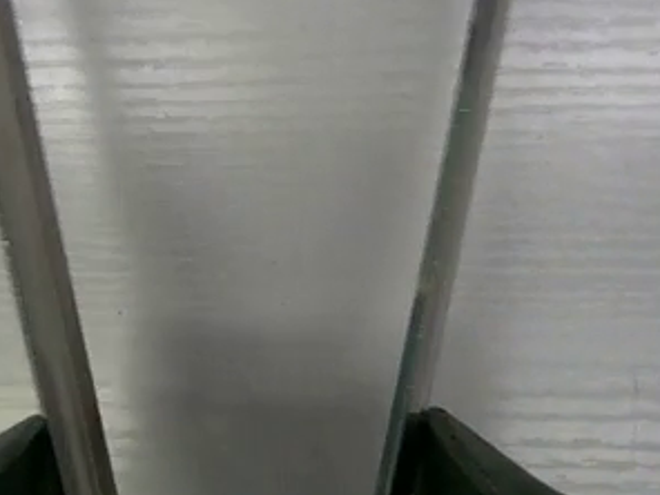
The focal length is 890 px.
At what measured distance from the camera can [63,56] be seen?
0.165m

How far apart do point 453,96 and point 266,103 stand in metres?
0.034

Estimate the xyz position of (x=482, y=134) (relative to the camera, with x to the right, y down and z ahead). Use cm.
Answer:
(2.7, -2.0, 16.5)

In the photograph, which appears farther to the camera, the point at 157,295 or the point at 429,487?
the point at 157,295

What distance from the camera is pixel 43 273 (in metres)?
0.169

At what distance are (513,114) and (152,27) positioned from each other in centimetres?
6.8

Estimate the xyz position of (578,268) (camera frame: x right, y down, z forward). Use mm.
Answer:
(46, 4, 166)

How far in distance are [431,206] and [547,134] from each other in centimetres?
2.4

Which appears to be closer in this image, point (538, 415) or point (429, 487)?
point (429, 487)

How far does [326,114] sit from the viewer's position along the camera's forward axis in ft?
0.542

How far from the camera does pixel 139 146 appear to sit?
0.546 ft

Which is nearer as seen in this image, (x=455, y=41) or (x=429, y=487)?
(x=429, y=487)

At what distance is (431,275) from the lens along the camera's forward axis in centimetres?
16.7

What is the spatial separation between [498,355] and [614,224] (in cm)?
3.2

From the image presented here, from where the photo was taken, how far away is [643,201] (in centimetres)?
16.5

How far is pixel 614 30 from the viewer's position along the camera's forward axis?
0.163 metres

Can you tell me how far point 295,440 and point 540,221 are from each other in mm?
62

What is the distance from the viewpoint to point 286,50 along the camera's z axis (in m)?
0.164

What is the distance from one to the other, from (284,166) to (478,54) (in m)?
0.040

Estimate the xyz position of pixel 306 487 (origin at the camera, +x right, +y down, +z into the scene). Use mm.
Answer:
(-5, 47, 171)

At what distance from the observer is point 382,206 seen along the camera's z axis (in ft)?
0.545
